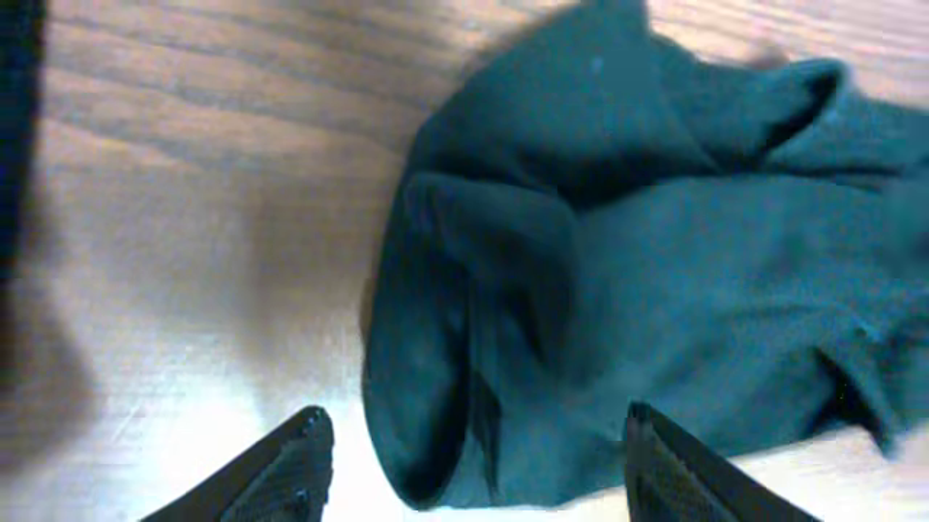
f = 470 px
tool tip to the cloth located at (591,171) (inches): 5
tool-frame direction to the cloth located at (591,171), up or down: up
